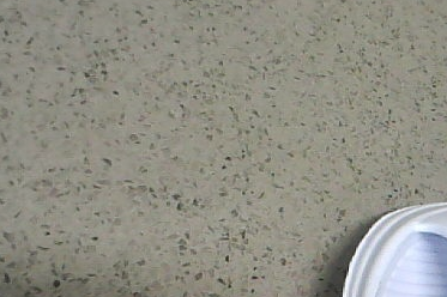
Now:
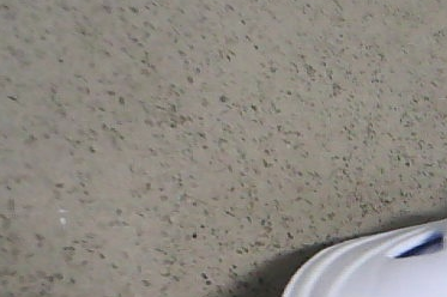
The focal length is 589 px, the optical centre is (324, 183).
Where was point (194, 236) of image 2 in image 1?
[338, 21]
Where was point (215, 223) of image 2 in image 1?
[355, 19]
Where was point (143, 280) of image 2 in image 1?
[296, 33]
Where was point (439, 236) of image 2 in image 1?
moved
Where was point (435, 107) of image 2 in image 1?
out of view
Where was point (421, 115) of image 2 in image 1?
out of view
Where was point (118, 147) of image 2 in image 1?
out of view
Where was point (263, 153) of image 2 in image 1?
out of view
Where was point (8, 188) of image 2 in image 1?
out of view
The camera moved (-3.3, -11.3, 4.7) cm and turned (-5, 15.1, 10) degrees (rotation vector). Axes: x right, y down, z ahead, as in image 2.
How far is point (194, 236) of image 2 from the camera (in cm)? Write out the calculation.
In image 1: (338, 21)
Lens distortion: small
Without the rotation = (338, 21) rotated by (5, -15.1, -10) degrees = (143, -29)
Parallax in y = -29 − 236 = -265 px
Pixels from centre = -29 − 183 = -212 px
Depth = (focal length × move down − pixels from centre × move ahead) ÷ parallax = (589 × (-11.3) − (-212) × 4.7) ÷ (-265) = (-6655.7 − (-996.4)) ÷ (-265) = -5659.3 ÷ (-265) = 21.4 cm
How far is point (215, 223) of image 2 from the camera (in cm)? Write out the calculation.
In image 1: (355, 19)
Lens distortion: small
Without the rotation = (355, 19) rotated by (5, -15.1, -10) degrees = (161, -33)
Parallax in y = -33 − 223 = -256 px
Pixels from centre = -33 − 183 = -216 px
Depth = (focal length × move down − pixels from centre × move ahead) ÷ parallax = (589 × (-11.3) − (-216) × 4.7) ÷ (-256) = (-6655.7 − (-1015.2)) ÷ (-256) = -5640.5 ÷ (-256) = 22.0 cm
